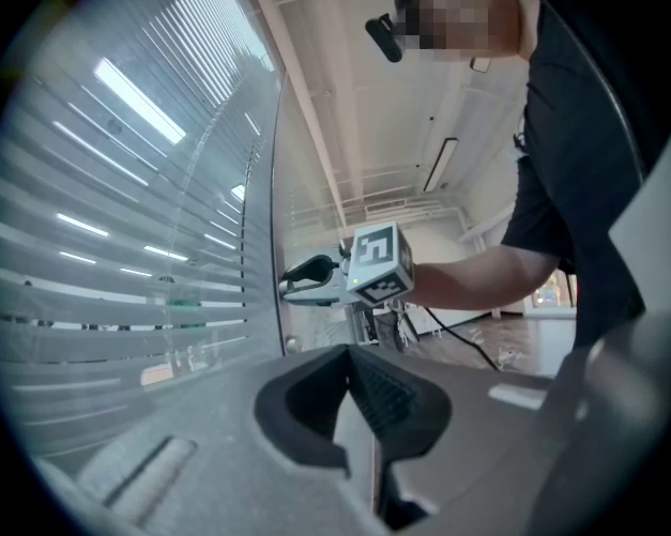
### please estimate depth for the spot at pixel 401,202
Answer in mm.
3331 mm.

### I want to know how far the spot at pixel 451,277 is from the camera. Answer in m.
0.224 m.

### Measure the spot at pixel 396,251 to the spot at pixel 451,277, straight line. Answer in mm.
142 mm.

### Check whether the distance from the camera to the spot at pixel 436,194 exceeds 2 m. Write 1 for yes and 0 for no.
1

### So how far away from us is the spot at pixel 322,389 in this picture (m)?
0.075 m.

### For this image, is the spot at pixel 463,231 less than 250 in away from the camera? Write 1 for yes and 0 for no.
1

